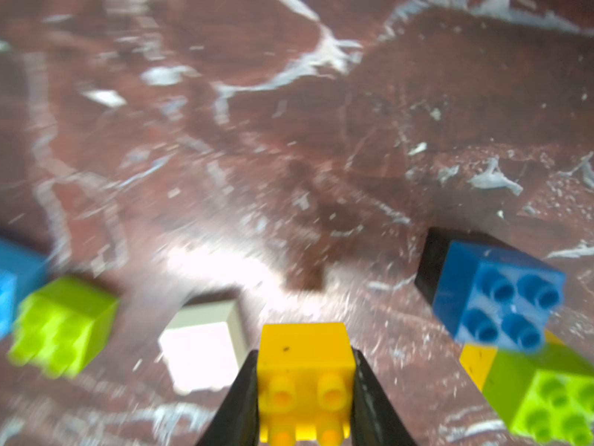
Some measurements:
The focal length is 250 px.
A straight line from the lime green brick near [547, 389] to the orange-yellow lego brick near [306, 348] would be 102 millimeters long.
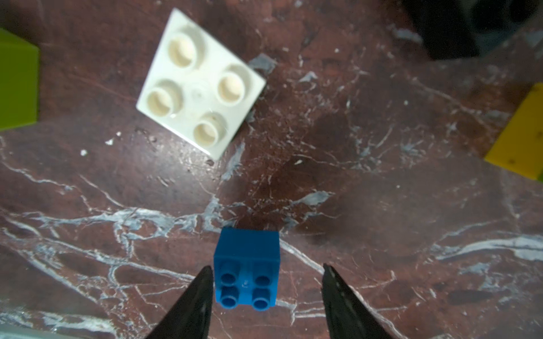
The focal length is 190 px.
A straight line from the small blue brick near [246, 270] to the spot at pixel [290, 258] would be 34 millimeters long.
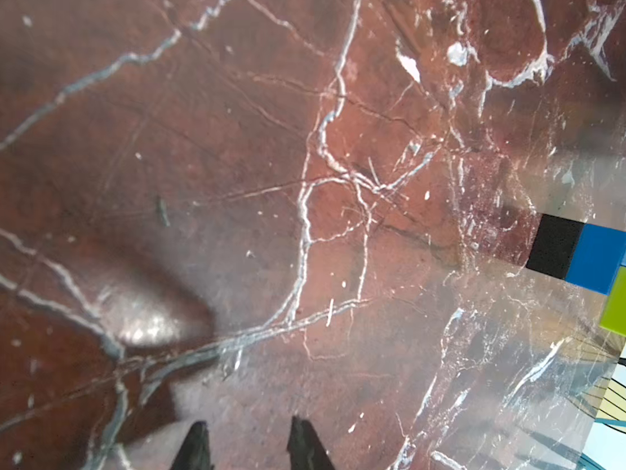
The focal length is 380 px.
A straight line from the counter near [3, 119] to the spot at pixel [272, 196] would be 62 millimeters long.
